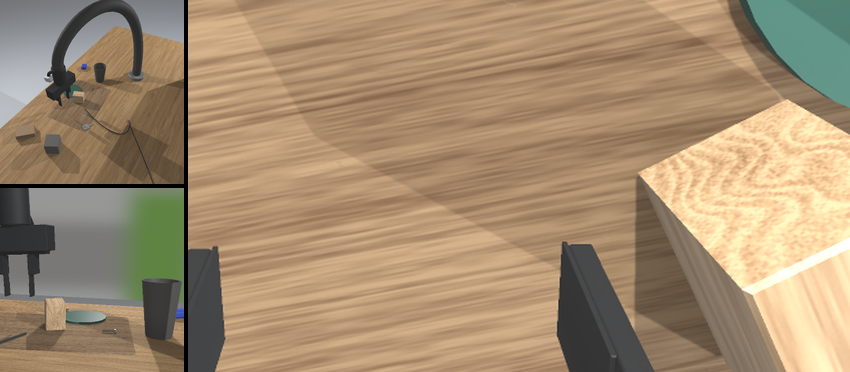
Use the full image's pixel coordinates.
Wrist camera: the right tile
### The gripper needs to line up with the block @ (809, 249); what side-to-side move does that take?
Right 0.065 meters.

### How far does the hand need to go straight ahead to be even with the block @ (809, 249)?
0.006 meters.

